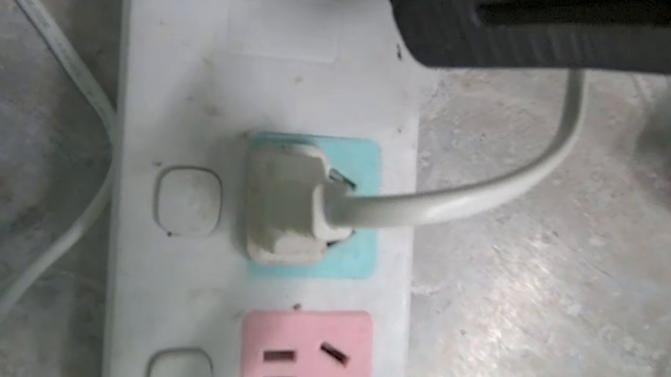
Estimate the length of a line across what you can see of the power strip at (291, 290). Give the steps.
Real size ≈ 7.5 cm
Opposite edges: (109, 281), (408, 296)
Apparent size = √((408 − 109)² + (296 − 281)²) = 299 px
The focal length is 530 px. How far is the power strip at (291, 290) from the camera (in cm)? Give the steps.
Distance = focal length × real size ÷ apparent size = 530 × 7.5 ÷ 299 = 13.3 cm
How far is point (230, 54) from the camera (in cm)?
13.2
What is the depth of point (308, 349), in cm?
13.6
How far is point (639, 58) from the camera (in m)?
0.099
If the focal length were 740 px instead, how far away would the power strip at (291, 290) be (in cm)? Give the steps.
Distance = focal length × real size ÷ apparent size = 740 × 7.5 ÷ 299 = 18.6 cm
